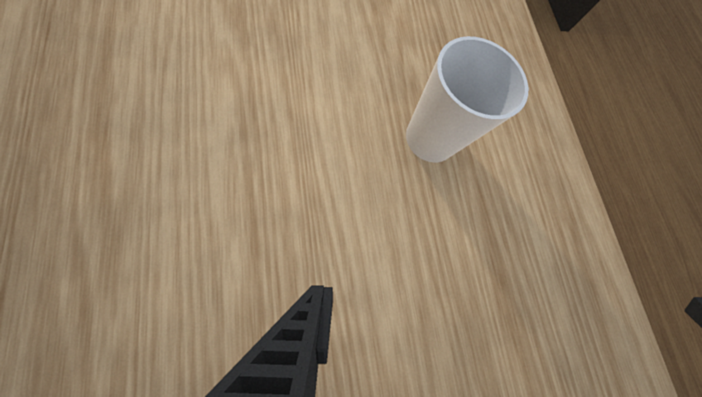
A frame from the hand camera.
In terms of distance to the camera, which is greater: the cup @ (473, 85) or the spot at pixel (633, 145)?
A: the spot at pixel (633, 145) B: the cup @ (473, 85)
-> A
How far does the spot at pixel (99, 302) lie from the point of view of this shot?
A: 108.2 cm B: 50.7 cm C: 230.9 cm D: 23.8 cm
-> D
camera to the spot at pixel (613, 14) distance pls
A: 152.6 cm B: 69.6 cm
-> A
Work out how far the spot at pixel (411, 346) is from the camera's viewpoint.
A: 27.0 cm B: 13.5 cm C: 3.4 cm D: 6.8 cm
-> A
